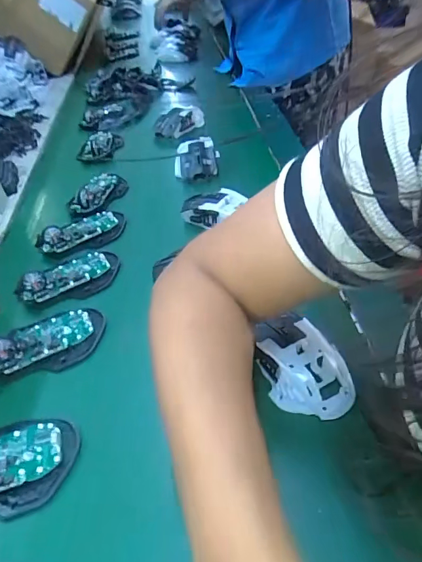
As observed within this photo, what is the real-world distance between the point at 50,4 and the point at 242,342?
3.651 ft

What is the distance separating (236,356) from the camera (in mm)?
253

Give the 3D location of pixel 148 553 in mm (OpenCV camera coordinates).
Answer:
(-44, 191, 293)

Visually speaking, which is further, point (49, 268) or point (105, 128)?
point (105, 128)

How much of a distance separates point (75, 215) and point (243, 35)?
1.804 feet

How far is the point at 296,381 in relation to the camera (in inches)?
13.03

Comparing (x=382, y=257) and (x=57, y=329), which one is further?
(x=57, y=329)

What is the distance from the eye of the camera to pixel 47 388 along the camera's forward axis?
0.384 m

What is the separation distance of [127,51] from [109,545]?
1306 millimetres

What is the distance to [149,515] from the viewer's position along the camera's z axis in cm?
30.8

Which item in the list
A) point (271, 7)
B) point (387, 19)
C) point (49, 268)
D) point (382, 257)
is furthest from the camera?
point (387, 19)

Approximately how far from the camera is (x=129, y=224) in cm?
58.0

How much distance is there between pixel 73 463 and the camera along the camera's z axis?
0.322 metres

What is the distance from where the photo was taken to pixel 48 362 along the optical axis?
0.402 m

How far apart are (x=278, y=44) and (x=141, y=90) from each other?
0.999 feet

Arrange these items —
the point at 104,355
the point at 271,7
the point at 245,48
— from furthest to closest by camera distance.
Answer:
the point at 245,48 > the point at 271,7 > the point at 104,355

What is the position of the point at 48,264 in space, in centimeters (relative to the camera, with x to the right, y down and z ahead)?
(-19.9, -2.0, 51.1)

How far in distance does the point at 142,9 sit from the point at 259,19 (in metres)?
1.097

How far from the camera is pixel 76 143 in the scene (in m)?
0.835

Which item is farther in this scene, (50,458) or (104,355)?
(104,355)

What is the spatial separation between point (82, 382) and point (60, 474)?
0.277 feet

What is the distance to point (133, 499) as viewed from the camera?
31.3 centimetres

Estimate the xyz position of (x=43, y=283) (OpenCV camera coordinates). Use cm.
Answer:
(-18.6, 0.3, 46.5)
